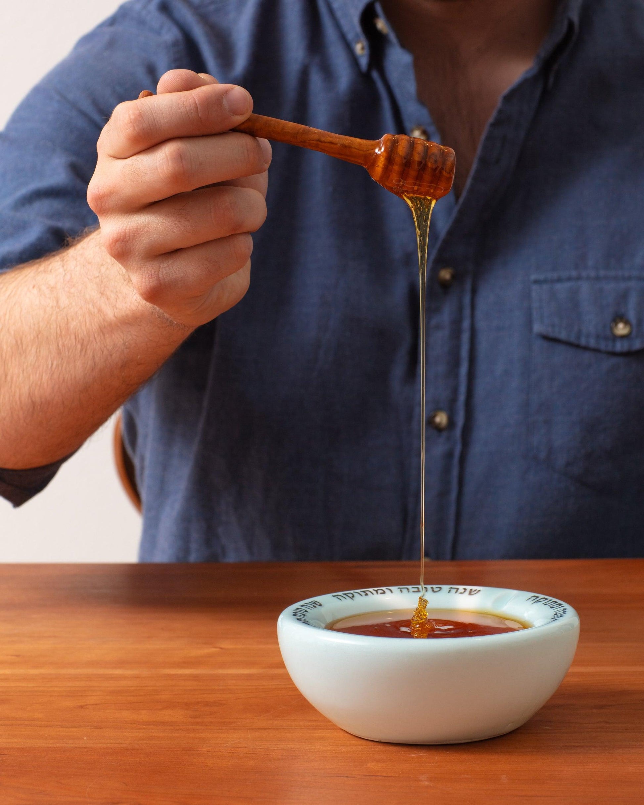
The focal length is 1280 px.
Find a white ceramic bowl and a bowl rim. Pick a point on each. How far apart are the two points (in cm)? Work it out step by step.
White ceramic bowl: pixel (429, 665), depth ≈ 44.8 cm
Bowl rim: pixel (434, 645), depth ≈ 44.8 cm
Difference across the image ≈ 0.7 cm
Depth difference = 44.8 - 44.8 = 0.0 cm
Straight-line distance = √(difference across the image² + depth difference²) = √(0.7² + 0.0²) = 0.7 cm
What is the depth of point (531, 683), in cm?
45.9
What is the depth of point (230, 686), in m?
0.524
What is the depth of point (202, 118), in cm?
56.3
